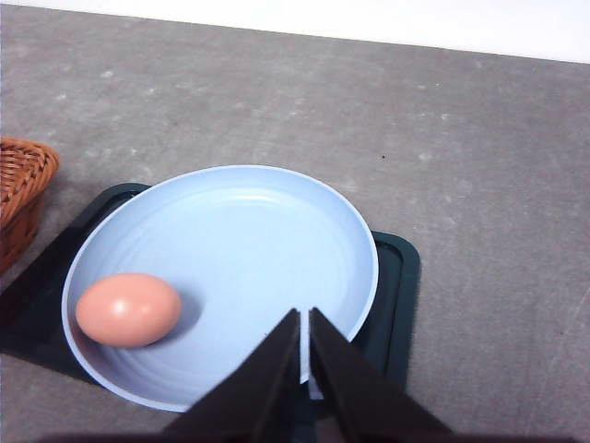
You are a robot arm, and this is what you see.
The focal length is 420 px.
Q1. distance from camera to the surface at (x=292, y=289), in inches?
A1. 11.1 in

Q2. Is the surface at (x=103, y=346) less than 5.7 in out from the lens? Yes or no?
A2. no

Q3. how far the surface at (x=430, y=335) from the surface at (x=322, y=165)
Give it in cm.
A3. 19.2 cm

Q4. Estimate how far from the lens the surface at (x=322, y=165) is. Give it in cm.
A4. 39.8 cm

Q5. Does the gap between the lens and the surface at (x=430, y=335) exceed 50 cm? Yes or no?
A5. no

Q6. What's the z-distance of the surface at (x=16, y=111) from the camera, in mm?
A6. 468 mm

